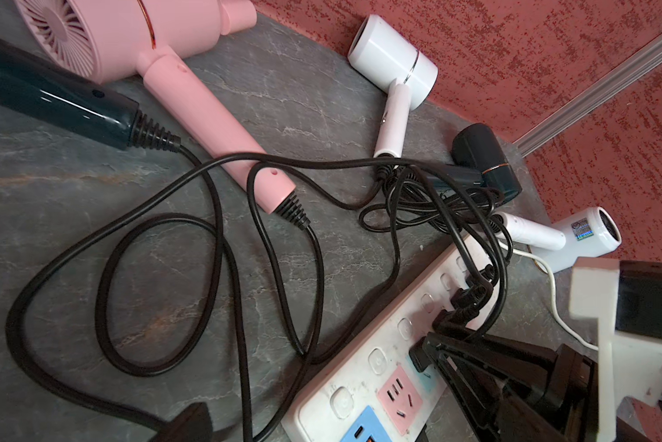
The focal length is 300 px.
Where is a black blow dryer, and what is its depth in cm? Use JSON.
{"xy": [110, 114], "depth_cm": 18.3}
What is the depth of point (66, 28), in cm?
17.9
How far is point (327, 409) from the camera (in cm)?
18.9
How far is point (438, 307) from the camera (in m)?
0.288
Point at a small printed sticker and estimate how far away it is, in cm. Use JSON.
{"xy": [581, 228], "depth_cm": 46.3}
